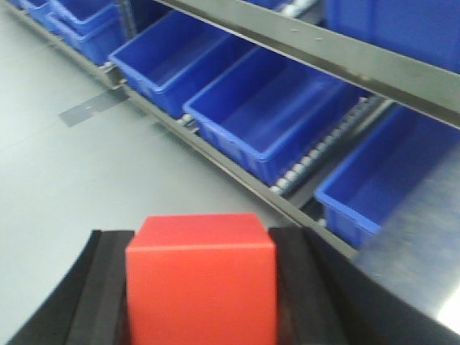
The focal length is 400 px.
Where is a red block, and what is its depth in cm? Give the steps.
Pixel: (201, 280)
Edge pixels: (127, 285), (276, 284)
Size in pixels = sqrt((276 - 127)^2 + (285 - 284)^2) = 149 px
Actual size ≈ 3.4 cm
Depth = focal length * actual size / size in pixels = 400 * 3.4 / 149 = 9.1 cm
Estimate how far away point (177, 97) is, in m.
1.27
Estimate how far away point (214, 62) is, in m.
1.22
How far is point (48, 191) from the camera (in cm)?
142.4
